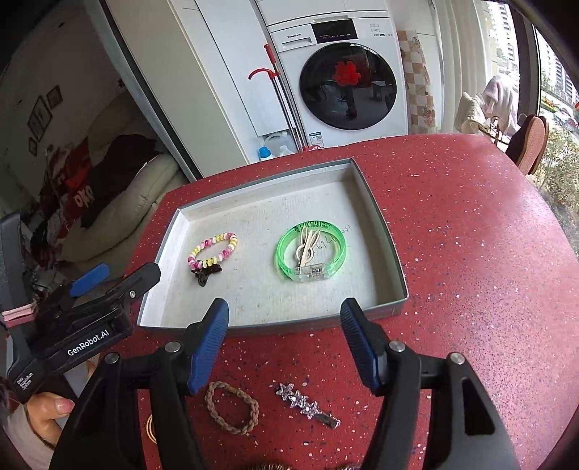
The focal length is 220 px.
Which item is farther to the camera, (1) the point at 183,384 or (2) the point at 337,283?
(2) the point at 337,283

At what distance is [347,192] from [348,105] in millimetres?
952

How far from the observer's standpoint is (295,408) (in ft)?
0.507

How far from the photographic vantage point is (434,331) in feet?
0.505

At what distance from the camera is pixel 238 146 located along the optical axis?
0.906 meters

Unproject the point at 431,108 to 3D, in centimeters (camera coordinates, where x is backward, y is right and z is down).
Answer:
(-85.8, 82.8, -77.7)

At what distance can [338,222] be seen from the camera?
0.259 meters

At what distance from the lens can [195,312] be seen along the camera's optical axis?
0.244 meters

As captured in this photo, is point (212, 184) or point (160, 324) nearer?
point (160, 324)

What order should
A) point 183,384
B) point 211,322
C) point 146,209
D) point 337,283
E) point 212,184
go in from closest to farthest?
point 183,384, point 211,322, point 337,283, point 212,184, point 146,209

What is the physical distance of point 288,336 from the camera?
0.655ft

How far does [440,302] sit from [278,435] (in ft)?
0.623

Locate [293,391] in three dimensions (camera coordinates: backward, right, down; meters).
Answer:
(-0.164, 0.009, 0.126)

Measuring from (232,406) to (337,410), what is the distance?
0.097m

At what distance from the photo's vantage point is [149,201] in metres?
0.785

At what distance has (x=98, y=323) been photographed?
3.81 inches

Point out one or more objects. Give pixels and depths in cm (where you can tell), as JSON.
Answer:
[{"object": "red speckled table", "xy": [470, 253], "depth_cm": 17.9}, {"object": "braided brown band", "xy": [232, 407]}, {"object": "star hair clip", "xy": [308, 404], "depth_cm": 14.7}, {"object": "shallow grey tray", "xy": [394, 290], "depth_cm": 18.0}, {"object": "green bangle", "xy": [310, 253]}, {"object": "pink-and-yellow coil bracelet", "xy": [214, 250]}]

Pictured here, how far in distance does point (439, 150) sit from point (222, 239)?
1.274ft
